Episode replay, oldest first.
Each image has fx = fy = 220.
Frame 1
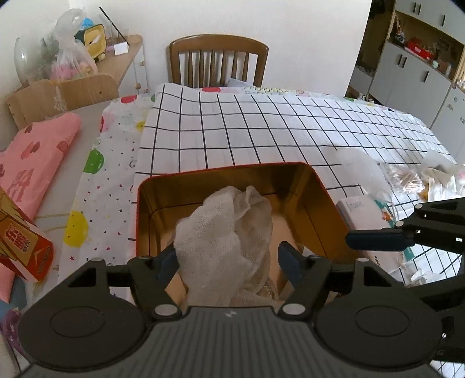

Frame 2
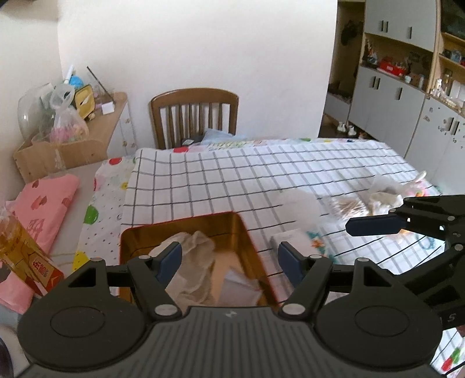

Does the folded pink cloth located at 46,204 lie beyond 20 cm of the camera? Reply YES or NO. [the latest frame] YES
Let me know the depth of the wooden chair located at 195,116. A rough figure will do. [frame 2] Approximately 112 cm
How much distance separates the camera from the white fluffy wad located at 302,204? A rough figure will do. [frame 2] Approximately 43 cm
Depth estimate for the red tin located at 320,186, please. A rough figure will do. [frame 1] Approximately 21 cm
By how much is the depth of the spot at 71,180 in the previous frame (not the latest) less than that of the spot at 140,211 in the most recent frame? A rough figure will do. 13 cm
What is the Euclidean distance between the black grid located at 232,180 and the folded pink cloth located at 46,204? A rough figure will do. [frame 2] Approximately 45 cm
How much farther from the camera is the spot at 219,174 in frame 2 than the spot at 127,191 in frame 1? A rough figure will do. 23 cm
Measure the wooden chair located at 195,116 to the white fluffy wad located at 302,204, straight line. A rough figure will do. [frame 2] Approximately 89 cm
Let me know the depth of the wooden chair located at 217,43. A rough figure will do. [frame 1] Approximately 81 cm
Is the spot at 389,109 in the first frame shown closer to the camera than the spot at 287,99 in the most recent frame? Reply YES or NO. YES
